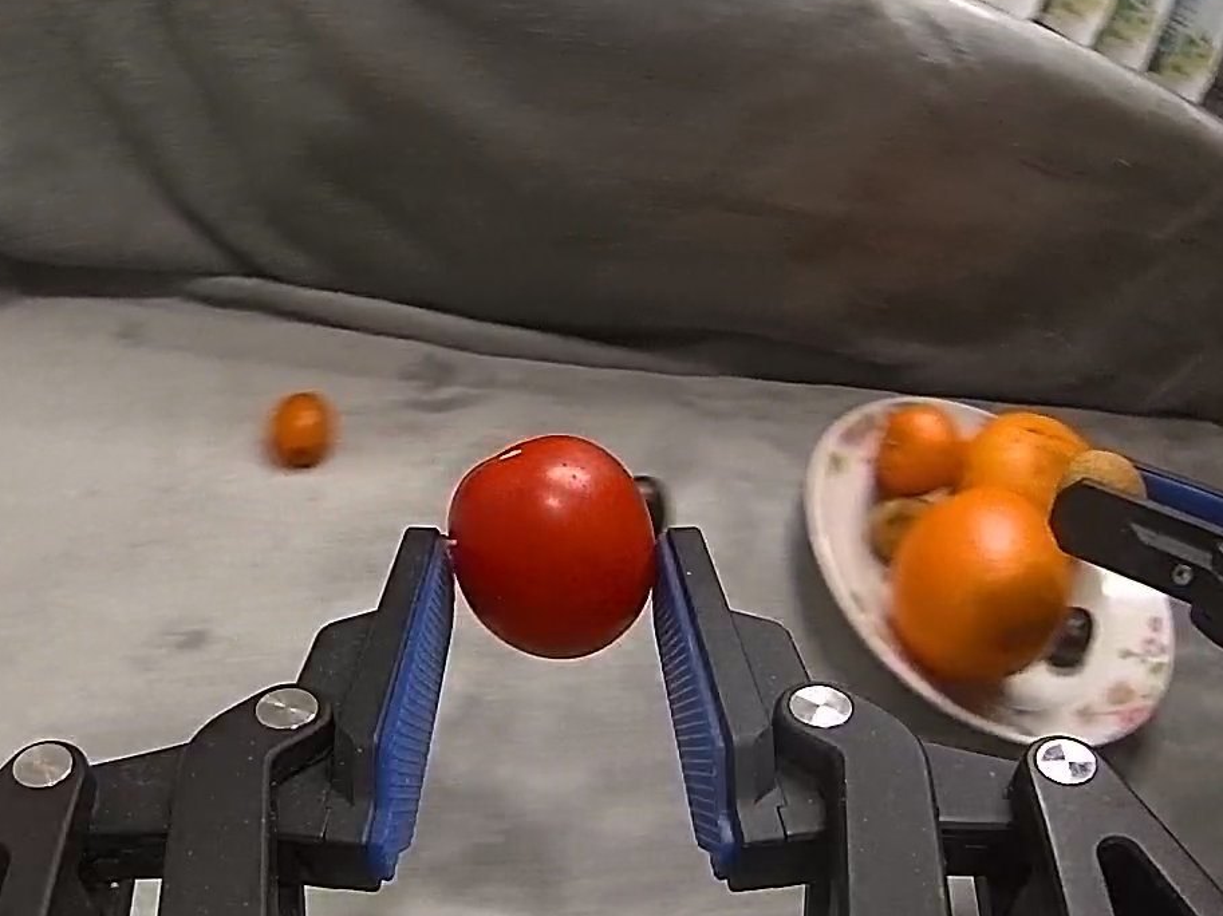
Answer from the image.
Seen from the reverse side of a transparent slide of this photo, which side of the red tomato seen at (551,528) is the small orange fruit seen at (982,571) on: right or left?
left
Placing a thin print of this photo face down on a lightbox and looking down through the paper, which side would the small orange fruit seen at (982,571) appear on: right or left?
left
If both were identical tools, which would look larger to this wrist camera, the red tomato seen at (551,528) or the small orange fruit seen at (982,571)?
the red tomato
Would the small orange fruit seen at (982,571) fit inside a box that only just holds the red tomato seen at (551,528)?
no
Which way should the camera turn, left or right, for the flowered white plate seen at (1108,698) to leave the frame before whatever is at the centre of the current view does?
left
